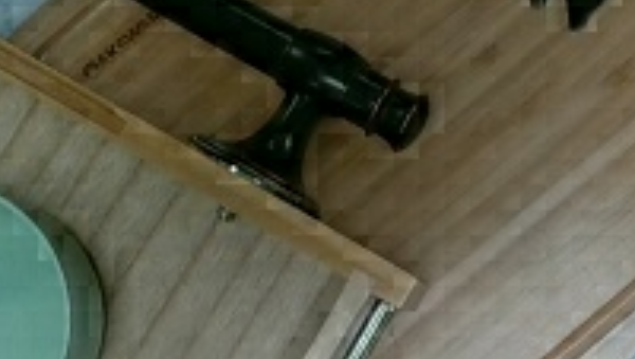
Please tell me the depth of the spot at 401,74 as seen from the camera. Spell it out.
Seventeen inches.
Please tell me the depth of the drawer at 160,328 as seen from the camera. Spell it out.
Seventeen inches.
Please tell me the depth of the spot at 20,65 as seen from the camera. Spell it out.
Fifteen inches.
Please tell me the depth of the spot at 512,74 as seen from the camera. Spell it out.
Seventeen inches.
